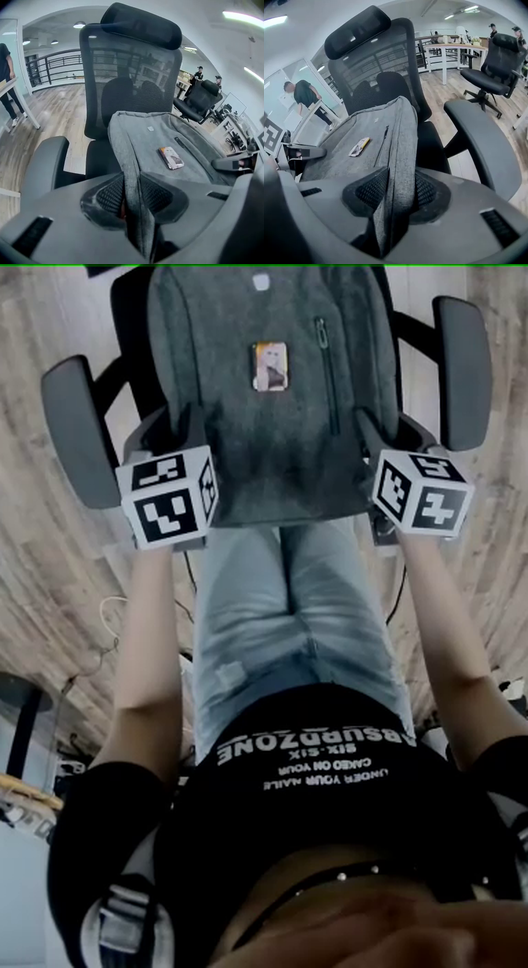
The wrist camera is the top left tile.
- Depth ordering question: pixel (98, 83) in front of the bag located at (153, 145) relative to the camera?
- no
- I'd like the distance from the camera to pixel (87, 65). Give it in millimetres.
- Looks like 220 millimetres.
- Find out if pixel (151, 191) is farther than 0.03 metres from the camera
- yes
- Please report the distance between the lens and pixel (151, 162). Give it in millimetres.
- It's roughly 154 millimetres from the lens.
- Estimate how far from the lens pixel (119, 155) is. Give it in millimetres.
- Maybe 131 millimetres.
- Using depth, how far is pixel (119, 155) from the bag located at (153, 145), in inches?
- My estimate is 3.8 inches.
